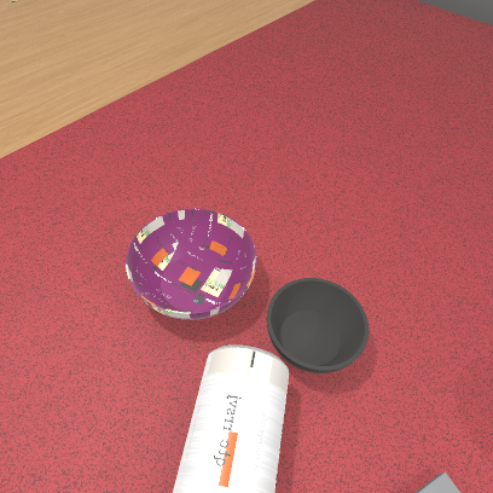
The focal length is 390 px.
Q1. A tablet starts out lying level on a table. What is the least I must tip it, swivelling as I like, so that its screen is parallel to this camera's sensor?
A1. 38°

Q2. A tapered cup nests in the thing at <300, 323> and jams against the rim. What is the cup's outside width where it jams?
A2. 3 inches

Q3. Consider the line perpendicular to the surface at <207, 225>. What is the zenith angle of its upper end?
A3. 68°

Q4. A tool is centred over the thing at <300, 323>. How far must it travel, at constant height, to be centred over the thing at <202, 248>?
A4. 5 inches

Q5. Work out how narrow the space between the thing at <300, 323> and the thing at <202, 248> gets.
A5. 1 inch

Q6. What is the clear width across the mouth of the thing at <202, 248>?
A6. 5 inches

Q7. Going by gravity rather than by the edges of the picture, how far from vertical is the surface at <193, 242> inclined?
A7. 41°

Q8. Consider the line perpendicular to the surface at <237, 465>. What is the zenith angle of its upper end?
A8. 9°

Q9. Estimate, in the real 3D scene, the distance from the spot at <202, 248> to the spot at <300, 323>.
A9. 5 inches

